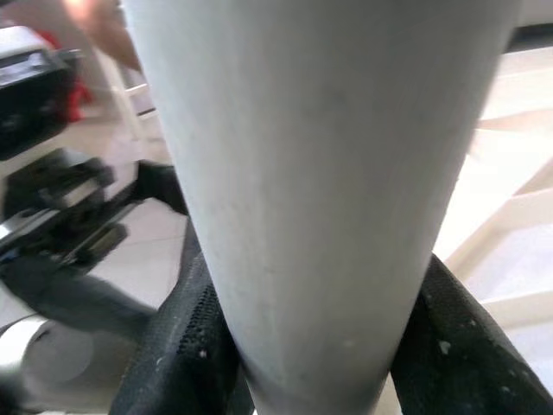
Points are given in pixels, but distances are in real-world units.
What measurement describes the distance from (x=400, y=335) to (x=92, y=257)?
0.156 meters

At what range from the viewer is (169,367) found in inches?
2.17

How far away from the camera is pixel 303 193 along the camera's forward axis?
0.148ft

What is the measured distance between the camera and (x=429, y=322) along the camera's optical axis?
0.061 meters

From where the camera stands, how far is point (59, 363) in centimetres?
25.5

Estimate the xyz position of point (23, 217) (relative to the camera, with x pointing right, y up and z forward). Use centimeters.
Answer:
(-10.9, -0.6, 15.1)

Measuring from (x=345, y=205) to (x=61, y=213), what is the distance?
0.153m

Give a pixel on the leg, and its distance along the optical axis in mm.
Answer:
(320,173), 43 mm

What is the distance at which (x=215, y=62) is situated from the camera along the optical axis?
0.038 meters

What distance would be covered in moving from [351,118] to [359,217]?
1.5cm

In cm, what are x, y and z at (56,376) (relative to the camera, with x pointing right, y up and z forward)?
(-15.9, -12.5, 25.2)

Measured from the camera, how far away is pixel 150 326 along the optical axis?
0.063m

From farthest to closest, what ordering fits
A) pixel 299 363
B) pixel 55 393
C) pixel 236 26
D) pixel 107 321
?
pixel 55 393 → pixel 107 321 → pixel 299 363 → pixel 236 26

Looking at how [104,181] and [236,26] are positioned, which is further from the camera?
[104,181]

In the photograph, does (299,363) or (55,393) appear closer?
(299,363)

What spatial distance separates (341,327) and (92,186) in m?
0.154

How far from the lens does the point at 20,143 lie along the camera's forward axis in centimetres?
14.2

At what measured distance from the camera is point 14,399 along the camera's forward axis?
0.777ft
